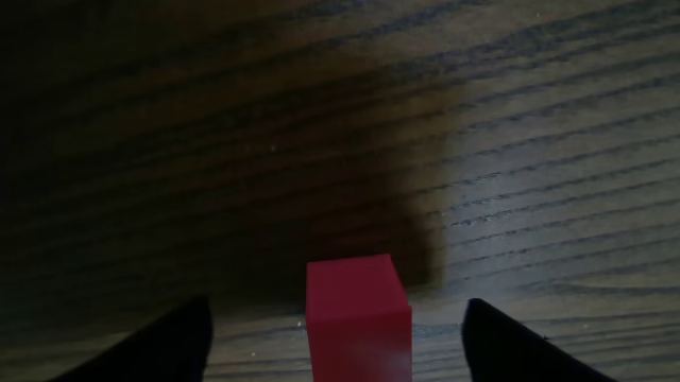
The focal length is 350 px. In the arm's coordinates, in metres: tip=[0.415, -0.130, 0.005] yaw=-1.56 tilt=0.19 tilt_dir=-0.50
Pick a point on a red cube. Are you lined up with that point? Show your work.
Red cube: at (357, 313)
Going straight down, the gripper lands at: (334, 318)
Offset right in the picture ≈ 0.004 m
Offset up in the picture ≈ 0.012 m
Picture right, in the arm's axes = (cos(yaw), sin(yaw)) = (cos(-1.56), sin(-1.56)) = (0.011, -1.000)
Picture up, in the arm's axes = (-sin(yaw), cos(yaw)) = (1.000, 0.011)
Move = offset right · picture right + offset up · picture up = 0.004 · (0.011, -1.000) + 0.012 · (1.000, 0.011) = (0.012, -0.004) m
Goal = tip + move = (0.415, -0.130) + (0.012, -0.004) = (0.427, -0.134) m
Length of the move = √(0.012² + (-0.004)²) = 0.013 m
Lined up (within 0.02 m)? 0.013 < 0.02, so yes
